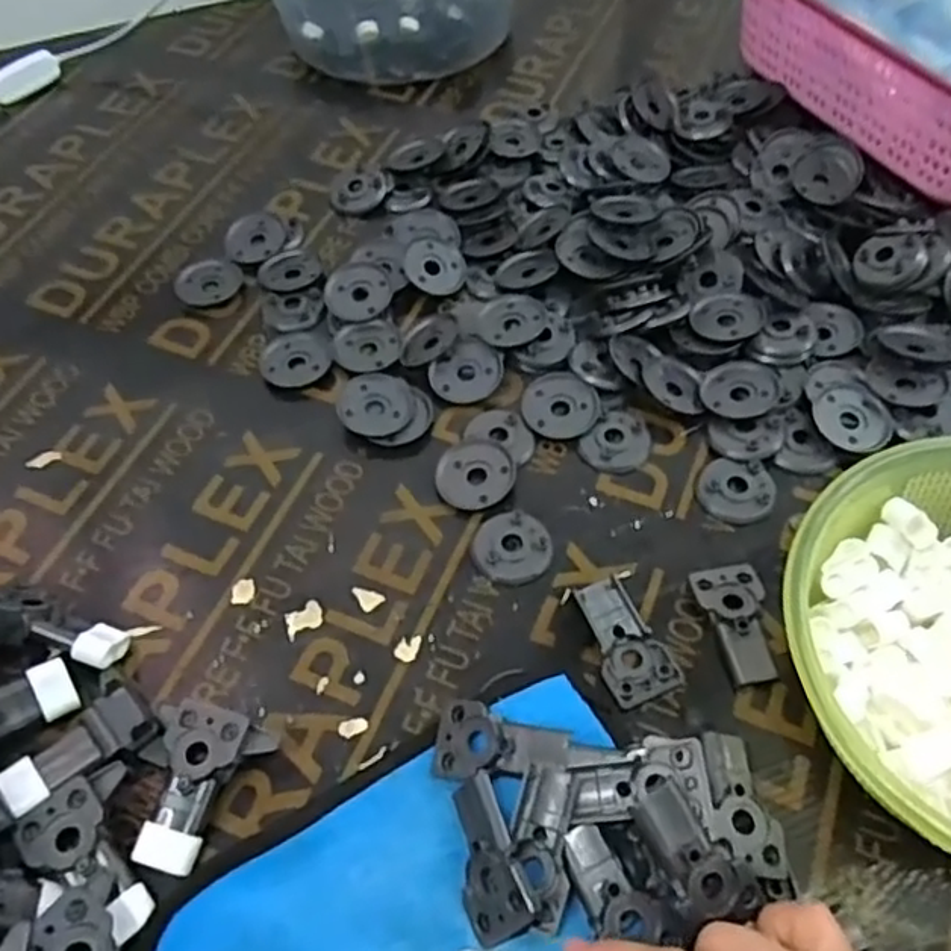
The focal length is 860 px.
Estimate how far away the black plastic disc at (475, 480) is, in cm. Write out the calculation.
Opposite edges: (434, 477), (516, 476)
Real size: about 4.5 cm
Apparent size = sqrt((516 - 434)^2 + (477 - 476)^2) = 82 px
Distance = focal length * real size / apparent size = 860 * 4.5 / 82 = 47.2 cm
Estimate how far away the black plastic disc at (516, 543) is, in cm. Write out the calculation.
Opposite edges: (470, 548), (553, 548)
Real size: about 4.3 cm
Apparent size = 553 - 470 = 83 px
Distance = focal length * real size / apparent size = 860 * 4.3 / 83 = 44.6 cm
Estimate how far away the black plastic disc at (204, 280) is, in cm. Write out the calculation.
Opposite edges: (173, 283), (243, 283)
Real size: about 4.6 cm
Apparent size = 243 - 173 = 70 px
Distance = focal length * real size / apparent size = 860 * 4.6 / 70 = 56.5 cm
